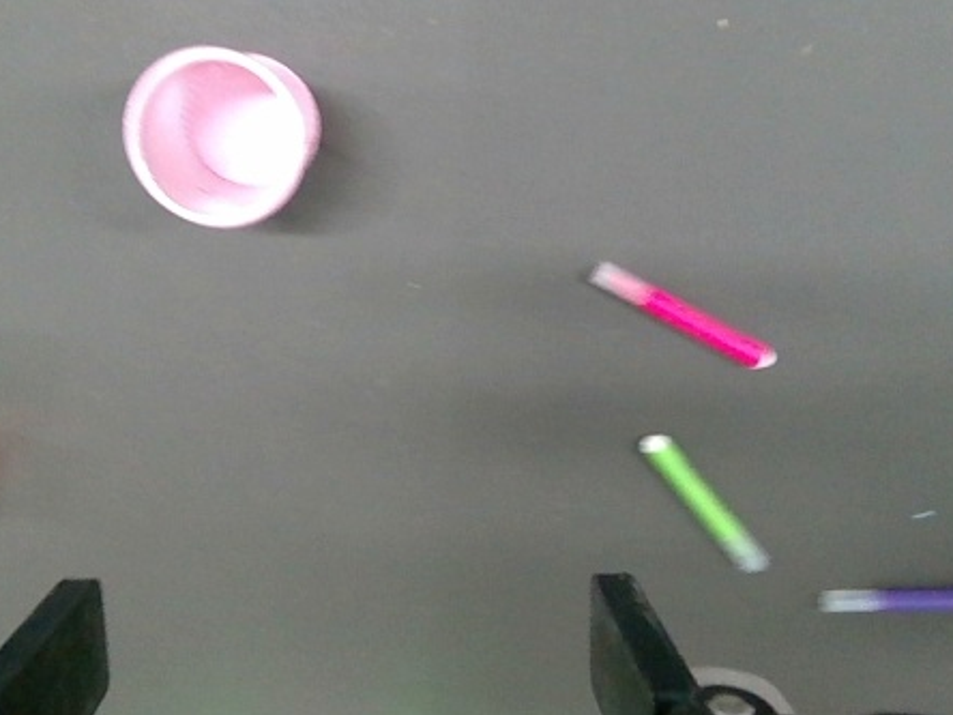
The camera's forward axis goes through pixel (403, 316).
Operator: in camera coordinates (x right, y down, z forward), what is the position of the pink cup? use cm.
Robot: (-11.0, -11.6, 50.2)
